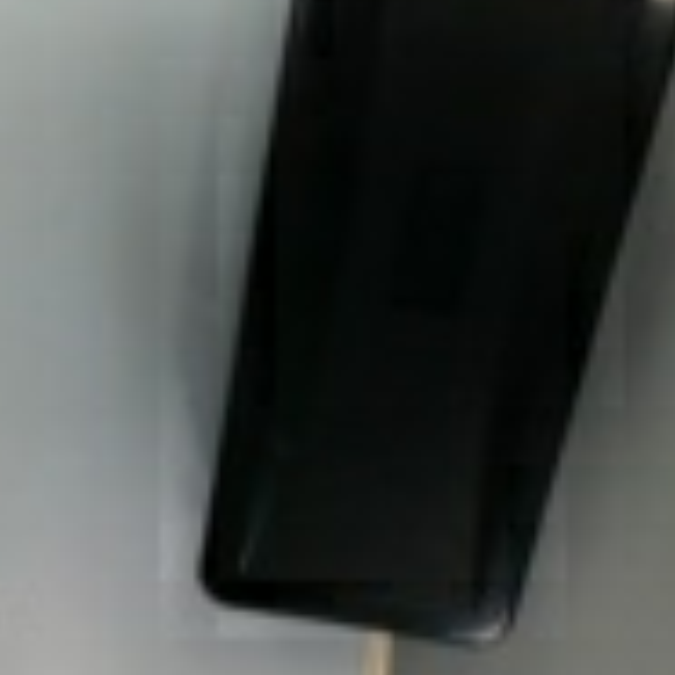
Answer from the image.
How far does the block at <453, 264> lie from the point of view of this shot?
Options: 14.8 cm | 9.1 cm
14.8 cm
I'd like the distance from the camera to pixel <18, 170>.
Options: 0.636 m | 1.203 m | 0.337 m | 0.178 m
0.178 m
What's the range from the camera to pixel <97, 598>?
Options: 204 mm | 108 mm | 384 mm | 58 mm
204 mm
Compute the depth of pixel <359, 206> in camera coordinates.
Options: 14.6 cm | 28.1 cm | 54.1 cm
14.6 cm
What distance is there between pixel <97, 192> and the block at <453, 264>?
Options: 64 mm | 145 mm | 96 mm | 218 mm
64 mm
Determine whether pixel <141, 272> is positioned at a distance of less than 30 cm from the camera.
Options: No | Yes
Yes
